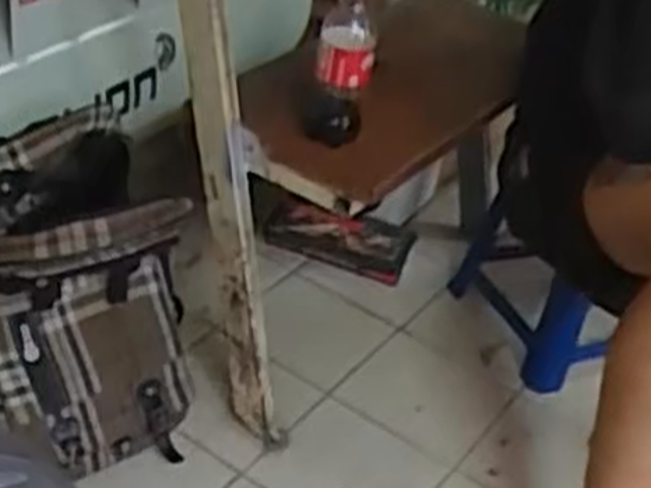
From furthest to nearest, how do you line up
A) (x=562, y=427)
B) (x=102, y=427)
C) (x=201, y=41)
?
1. (x=562, y=427)
2. (x=102, y=427)
3. (x=201, y=41)

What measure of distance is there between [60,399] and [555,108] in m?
0.65

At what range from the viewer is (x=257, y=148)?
115.9 centimetres

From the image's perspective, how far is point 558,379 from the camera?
151.5cm

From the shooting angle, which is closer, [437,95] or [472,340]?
[437,95]

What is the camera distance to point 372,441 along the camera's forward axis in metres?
1.35

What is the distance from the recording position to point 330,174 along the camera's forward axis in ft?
3.74

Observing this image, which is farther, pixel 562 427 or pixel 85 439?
pixel 562 427

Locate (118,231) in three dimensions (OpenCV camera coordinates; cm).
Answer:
(-20.1, -1.2, 104.5)

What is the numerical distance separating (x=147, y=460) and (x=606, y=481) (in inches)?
19.48

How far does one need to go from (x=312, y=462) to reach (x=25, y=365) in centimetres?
37.5

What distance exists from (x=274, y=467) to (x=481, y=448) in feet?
0.90

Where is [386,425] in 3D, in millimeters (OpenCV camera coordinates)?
(76, 228, 1372)

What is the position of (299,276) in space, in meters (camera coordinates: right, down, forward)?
(-0.038, 0.047, 1.585)

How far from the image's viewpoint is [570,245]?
1324 millimetres

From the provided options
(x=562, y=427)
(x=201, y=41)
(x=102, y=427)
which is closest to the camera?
(x=201, y=41)

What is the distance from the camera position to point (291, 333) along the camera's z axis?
1.47 metres

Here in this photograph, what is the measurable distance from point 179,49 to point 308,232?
1.315 feet

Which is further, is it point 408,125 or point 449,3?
point 449,3

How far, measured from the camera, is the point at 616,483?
43.36 inches

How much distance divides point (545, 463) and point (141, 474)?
1.701 feet

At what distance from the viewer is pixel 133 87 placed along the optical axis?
129.6 cm

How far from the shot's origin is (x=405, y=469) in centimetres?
134.3
